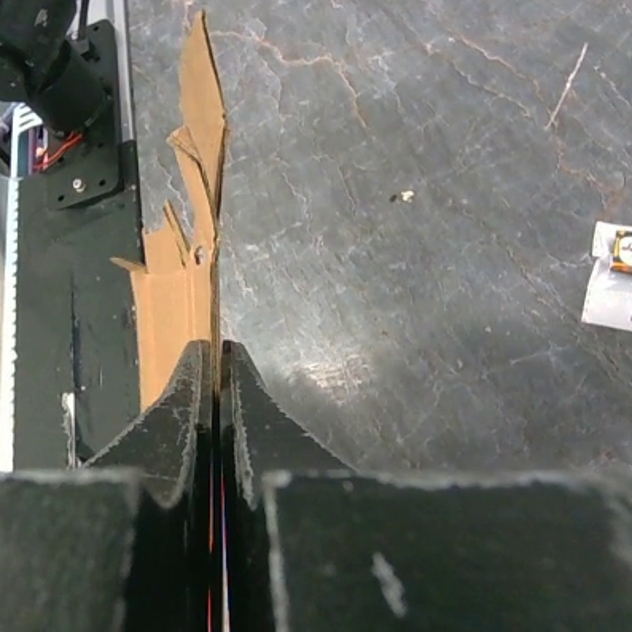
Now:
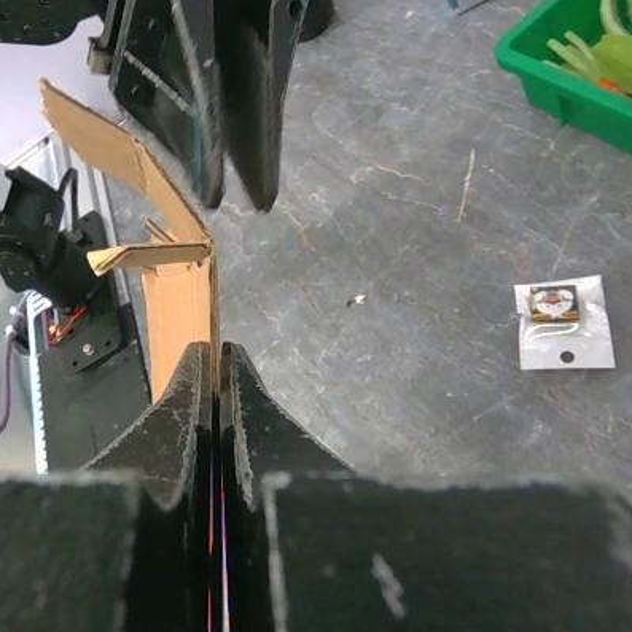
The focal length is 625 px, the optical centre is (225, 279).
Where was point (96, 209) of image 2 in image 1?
[109, 18]
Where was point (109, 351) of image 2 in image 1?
[102, 192]
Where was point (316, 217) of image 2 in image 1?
[373, 85]
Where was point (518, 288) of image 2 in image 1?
[600, 226]
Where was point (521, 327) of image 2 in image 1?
[593, 272]
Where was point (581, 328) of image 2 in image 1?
out of view
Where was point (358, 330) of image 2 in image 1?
[398, 232]
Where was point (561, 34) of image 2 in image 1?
out of view
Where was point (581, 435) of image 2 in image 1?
[630, 408]
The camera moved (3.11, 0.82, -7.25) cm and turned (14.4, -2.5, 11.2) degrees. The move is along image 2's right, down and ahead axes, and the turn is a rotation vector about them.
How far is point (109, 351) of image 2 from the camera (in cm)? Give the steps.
Same point in image 1: (102, 192)
Lens distortion: small
Without the rotation = (102, 192) rotated by (-14.4, 2.5, -11.2) degrees = (131, 372)
Shift in x = 131 - 109 = 22 px
Pixels from centre = 131 - 225 = -94 px
Depth = (focal length · move right - pixels from centre · move ahead) / shift = (625 · 3.11 - (-94) · (-7.25)) / 22 = (1943.75 - 681.5) / 22 = 1262.25 / 22 = 57.4 cm
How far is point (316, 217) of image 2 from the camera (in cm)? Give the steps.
Same point in image 1: (373, 85)
Lens distortion: small
Without the rotation = (373, 85) rotated by (-14.4, 2.5, -11.2) degrees = (370, 220)
Shift in x = 370 - 316 = 54 px
Pixels from centre = 370 - 225 = 145 px
Depth = (focal length · move right - pixels from centre · move ahead) / shift = (625 · 3.11 - 145 · (-7.25)) / 54 = (1943.75 - (-1051.25)) / 54 = 2995 / 54 = 55.5 cm
